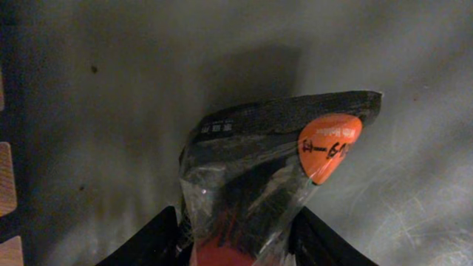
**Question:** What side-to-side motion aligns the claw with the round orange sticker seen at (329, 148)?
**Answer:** Right: 1.0 inches.

